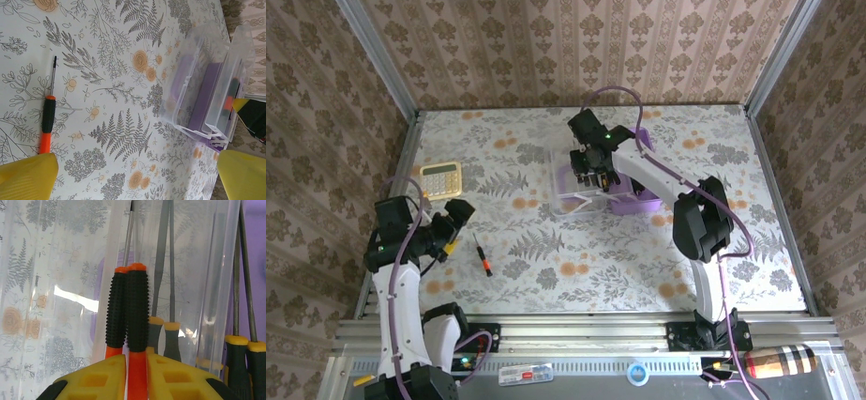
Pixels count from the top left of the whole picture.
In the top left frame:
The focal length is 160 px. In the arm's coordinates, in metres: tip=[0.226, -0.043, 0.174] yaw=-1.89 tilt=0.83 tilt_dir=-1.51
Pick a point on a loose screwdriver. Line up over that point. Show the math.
Loose screwdriver: pixel (47, 121)
Spot straight below the gripper: (50, 114)
Error right in the picture ≈ -0.004 m
Error up in the picture ≈ -0.008 m
Picture right, in the arm's axes = (cos(yaw), sin(yaw)) = (cos(-1.89), sin(-1.89)) = (-0.314, -0.949)
Picture up, in the arm's axes = (-sin(yaw), cos(yaw)) = (0.949, -0.314)
Move = error right × picture right + error up × picture up = -0.004 × (-0.314, -0.949) + (-0.008) × (0.949, -0.314) = (-0.006, 0.006) m
New position = tip + move = (0.226, -0.043) + (-0.006, 0.006) = (0.220, -0.037) m
Length of the move = √((-0.006)² + 0.006²) = 0.008 m
Already lined up (within 0.02 m)? 0.008 < 0.02, so yes
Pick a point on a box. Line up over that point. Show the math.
Box: pixel (199, 95)
Spot straight below the gripper: (50, 114)
Error right in the picture ≈ 0.424 m
Error up in the picture ≈ -0.026 m (measured in the arm's xy plane; from this camera angle, the point appears above the landing spot)
Picture right, in the arm's axes = (cos(yaw), sin(yaw)) = (cos(-1.89), sin(-1.89)) = (-0.314, -0.949)
Picture up, in the arm's axes = (-sin(yaw), cos(yaw)) = (0.949, -0.314)
Move = error right × picture right + error up × picture up = 0.424 × (-0.314, -0.949) + (-0.026) × (0.949, -0.314) = (-0.158, -0.394) m
New position = tip + move = (0.226, -0.043) + (-0.158, -0.394) = (0.068, -0.437) m
Length of the move = √((-0.158)² + (-0.394)²) = 0.424 m
Already lined up (within 0.02 m)? 0.424 ≥ 0.02, so no
